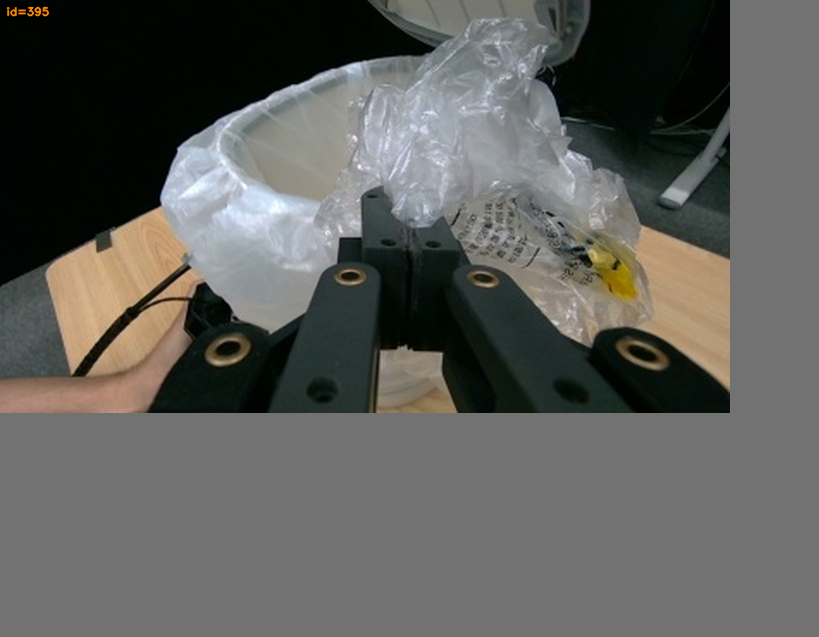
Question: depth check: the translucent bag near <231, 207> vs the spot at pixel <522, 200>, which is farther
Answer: the translucent bag near <231, 207>

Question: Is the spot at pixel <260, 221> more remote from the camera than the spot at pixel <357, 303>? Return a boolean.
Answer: true

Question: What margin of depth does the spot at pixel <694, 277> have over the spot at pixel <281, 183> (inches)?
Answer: 3.9 in

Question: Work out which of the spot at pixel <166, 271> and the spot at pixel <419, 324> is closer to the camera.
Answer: the spot at pixel <419, 324>

